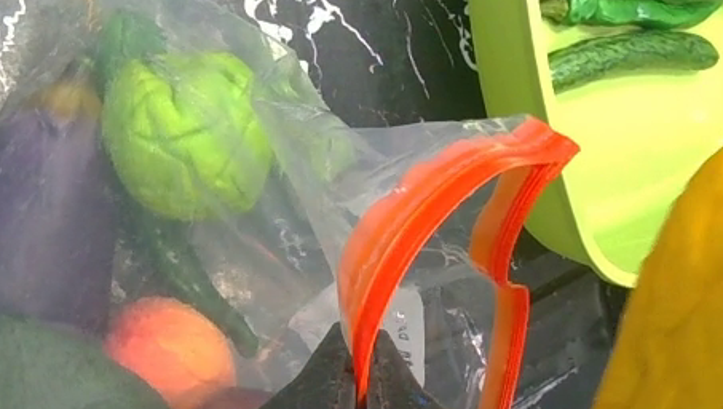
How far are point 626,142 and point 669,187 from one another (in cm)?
6.3

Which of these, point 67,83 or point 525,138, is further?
point 67,83

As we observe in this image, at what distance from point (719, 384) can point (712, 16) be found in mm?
556

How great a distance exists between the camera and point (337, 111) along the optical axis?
1.336ft

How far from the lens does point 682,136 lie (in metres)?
0.573

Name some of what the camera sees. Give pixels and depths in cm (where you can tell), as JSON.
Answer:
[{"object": "zipper", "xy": [410, 210], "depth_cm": 11.8}, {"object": "zip-top bag", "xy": [345, 155]}]

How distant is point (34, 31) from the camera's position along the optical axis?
32.3cm

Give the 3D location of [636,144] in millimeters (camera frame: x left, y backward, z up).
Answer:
(-216, -543, 46)

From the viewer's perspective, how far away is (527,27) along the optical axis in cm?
38.9

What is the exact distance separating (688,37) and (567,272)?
0.685 ft

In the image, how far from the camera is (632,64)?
1.661ft

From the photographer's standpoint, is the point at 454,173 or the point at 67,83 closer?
the point at 454,173

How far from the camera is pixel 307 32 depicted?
39.8cm

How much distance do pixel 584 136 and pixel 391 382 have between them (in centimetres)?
44.5

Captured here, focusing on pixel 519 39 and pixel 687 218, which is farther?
pixel 519 39

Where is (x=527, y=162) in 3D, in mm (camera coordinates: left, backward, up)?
(-35, -145, 9)

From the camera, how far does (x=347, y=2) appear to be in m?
0.412

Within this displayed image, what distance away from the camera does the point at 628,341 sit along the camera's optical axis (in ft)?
0.498
